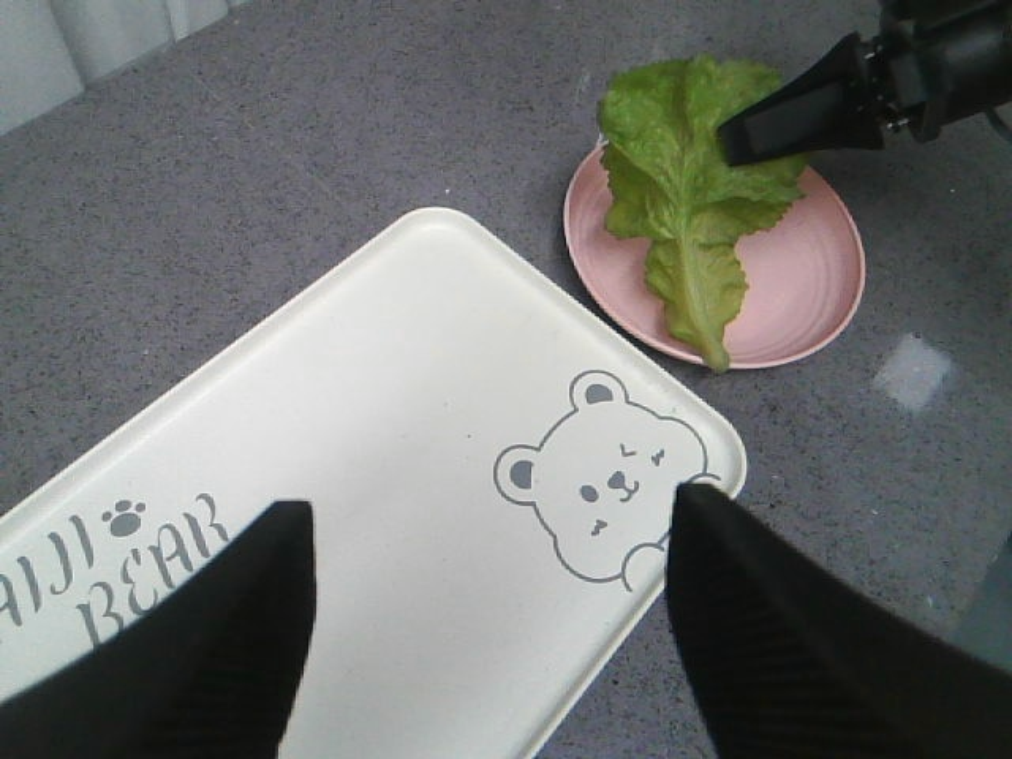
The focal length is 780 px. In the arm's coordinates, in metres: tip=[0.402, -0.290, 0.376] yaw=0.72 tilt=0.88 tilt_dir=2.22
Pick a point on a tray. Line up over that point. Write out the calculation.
Tray: pixel (462, 422)
Going straight down, the gripper lands at: (414, 700)
Error right in the picture ≈ 0.021 m
Error up in the picture ≈ 0.147 m
Picture right, in the arm's axes = (cos(yaw), sin(yaw)) = (cos(0.72), sin(0.72)) = (0.752, 0.659)
Picture up, in the arm's axes = (-sin(yaw), cos(yaw)) = (-0.659, 0.752)
Move = error right × picture right + error up × picture up = 0.021 × (0.752, 0.659) + 0.147 × (-0.659, 0.752) = (-0.081, 0.124) m
Target = tip + move = (0.402, -0.290) + (-0.081, 0.124) = (0.321, -0.166) m
Length of the move = √((-0.081)² + 0.124²) = 0.148 m
Lined up before the move (within 0.02 m)? 0.148 ≥ 0.02, so no
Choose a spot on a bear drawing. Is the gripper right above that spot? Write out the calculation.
Bear drawing: pixel (598, 481)
Going straight down, the gripper lands at: (414, 700)
Error right in the picture ≈ 0.098 m
Error up in the picture ≈ 0.113 m
Picture right, in the arm's axes = (cos(yaw), sin(yaw)) = (cos(0.72), sin(0.72)) = (0.752, 0.659)
Picture up, in the arm's axes = (-sin(yaw), cos(yaw)) = (-0.659, 0.752)
Move = error right × picture right + error up × picture up = 0.098 × (0.752, 0.659) + 0.113 × (-0.659, 0.752) = (-0.001, 0.150) m
Target = tip + move = (0.402, -0.290) + (-0.001, 0.150) = (0.401, -0.140) m
Length of the move = √((-0.001)² + 0.150²) = 0.150 m
Lined up (within 0.02 m)? 0.150 ≥ 0.02, so no
